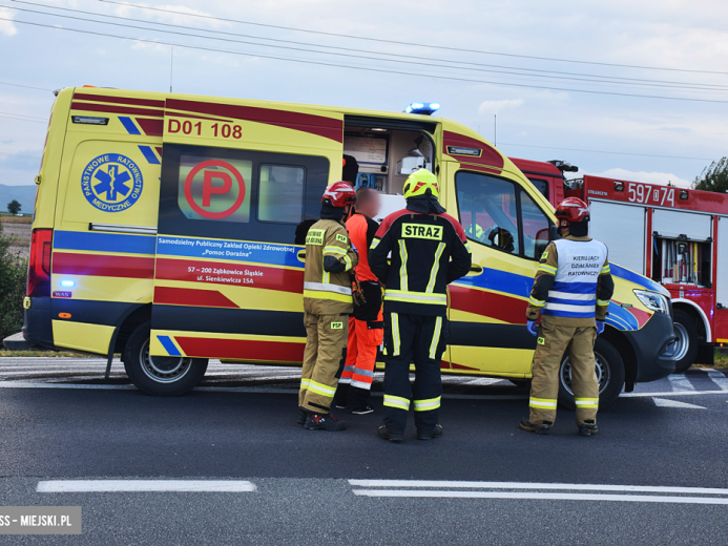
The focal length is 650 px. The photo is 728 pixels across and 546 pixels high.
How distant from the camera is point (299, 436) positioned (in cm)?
487

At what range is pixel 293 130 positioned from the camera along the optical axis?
19.2 feet

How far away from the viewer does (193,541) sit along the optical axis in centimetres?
301

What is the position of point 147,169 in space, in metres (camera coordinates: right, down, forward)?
(-1.91, -0.91, 5.74)

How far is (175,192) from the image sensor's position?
5.68 meters

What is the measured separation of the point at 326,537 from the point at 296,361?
2772mm

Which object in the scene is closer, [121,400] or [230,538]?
[230,538]

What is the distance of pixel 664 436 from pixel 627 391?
103cm

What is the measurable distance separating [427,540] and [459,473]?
110 cm

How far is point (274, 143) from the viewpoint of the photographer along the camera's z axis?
19.1 feet

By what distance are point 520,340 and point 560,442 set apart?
4.01 feet

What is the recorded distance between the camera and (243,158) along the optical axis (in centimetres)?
579

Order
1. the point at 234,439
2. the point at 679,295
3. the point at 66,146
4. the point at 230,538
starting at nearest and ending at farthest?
the point at 230,538 < the point at 234,439 < the point at 66,146 < the point at 679,295

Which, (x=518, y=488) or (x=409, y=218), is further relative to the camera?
(x=409, y=218)

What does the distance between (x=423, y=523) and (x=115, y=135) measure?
4.24 meters

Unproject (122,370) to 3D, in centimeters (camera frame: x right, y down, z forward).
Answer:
(-286, 115, 770)

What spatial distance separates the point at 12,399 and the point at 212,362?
424 cm

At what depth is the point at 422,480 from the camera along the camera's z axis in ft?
13.1

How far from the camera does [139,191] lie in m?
5.72

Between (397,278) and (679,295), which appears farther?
(679,295)

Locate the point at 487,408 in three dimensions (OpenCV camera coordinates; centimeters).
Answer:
(120, 131, 630)

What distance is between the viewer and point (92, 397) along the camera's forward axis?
576cm

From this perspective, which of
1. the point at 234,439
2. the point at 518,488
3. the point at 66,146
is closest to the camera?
the point at 518,488
